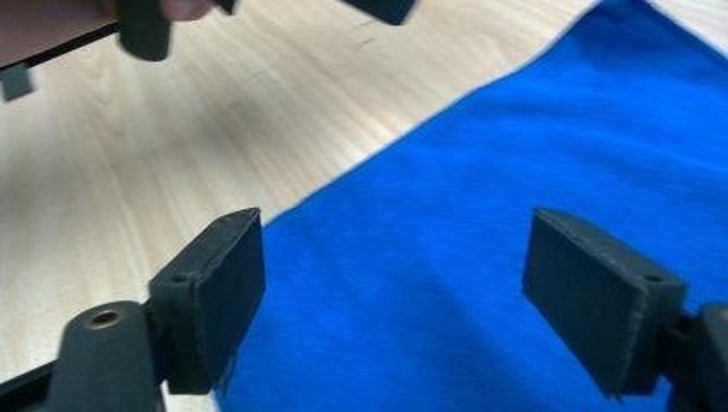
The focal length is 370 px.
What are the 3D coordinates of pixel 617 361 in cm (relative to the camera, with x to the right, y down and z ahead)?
(4.8, 2.9, 6.9)

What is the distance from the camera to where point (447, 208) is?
0.18m

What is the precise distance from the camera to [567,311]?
84mm

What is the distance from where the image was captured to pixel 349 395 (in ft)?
0.45

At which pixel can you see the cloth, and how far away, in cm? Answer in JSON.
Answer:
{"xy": [481, 213], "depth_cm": 17.2}

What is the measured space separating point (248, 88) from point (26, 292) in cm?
16.5

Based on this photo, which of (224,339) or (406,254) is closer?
(224,339)

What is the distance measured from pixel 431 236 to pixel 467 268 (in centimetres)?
2.2

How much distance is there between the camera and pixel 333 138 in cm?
21.3

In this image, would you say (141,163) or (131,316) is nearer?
(131,316)

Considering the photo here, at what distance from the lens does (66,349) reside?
55mm

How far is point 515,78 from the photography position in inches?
8.65

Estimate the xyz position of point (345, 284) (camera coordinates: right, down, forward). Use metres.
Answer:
(-0.007, 0.034, 0.162)

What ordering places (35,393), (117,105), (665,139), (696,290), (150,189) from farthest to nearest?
(117,105) → (150,189) → (665,139) → (696,290) → (35,393)

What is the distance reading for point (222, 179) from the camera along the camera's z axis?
20.6cm

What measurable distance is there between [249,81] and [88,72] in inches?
5.56

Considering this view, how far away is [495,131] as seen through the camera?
199mm

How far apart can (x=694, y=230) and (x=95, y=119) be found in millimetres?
342
